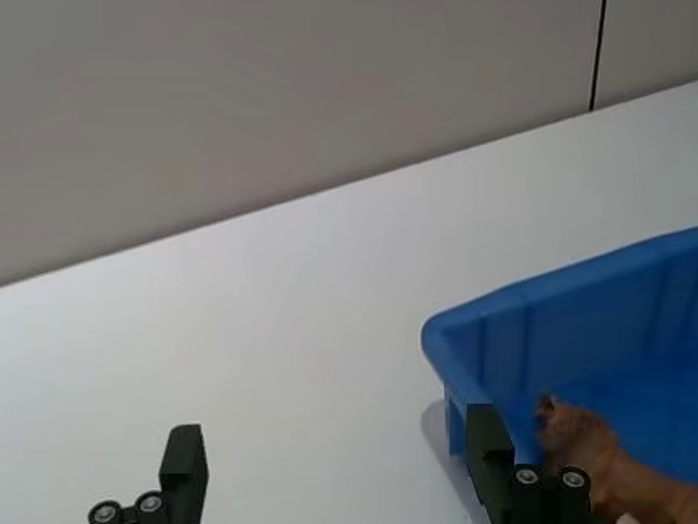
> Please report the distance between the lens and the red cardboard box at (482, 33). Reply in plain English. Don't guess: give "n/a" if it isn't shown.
n/a
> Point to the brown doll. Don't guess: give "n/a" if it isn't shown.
(619, 464)
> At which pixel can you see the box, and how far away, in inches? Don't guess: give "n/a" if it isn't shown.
(573, 287), 11.6 inches
